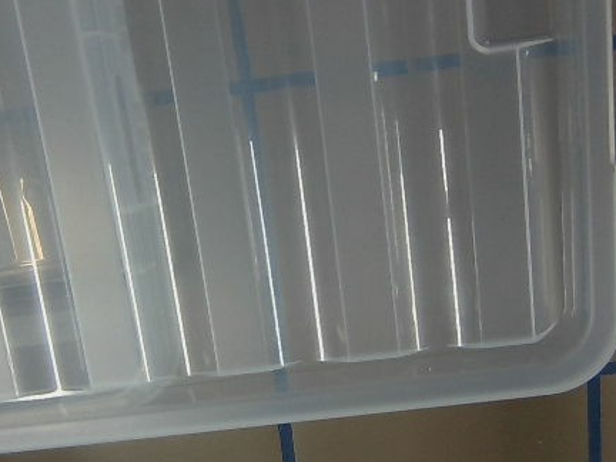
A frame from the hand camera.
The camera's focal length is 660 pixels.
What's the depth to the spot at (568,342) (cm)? 30.3
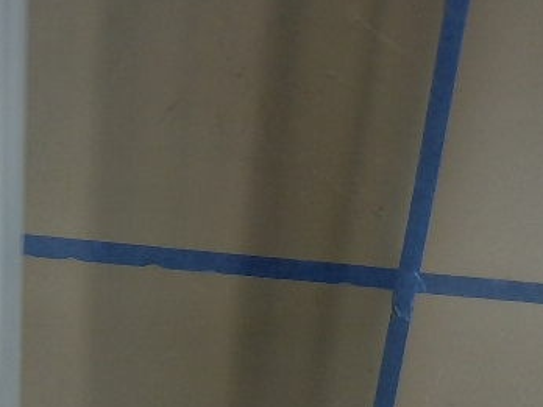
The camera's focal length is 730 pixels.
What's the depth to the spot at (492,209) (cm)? 33.1
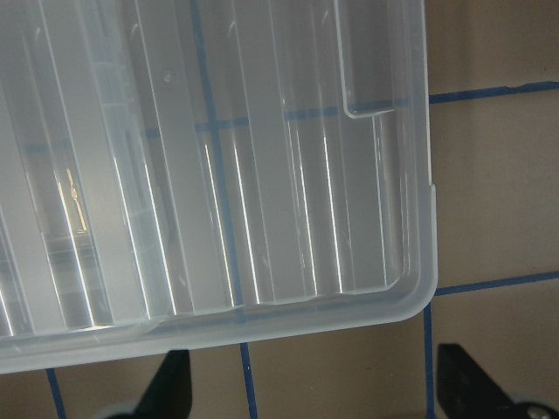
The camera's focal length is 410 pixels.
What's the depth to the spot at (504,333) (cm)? 54.1
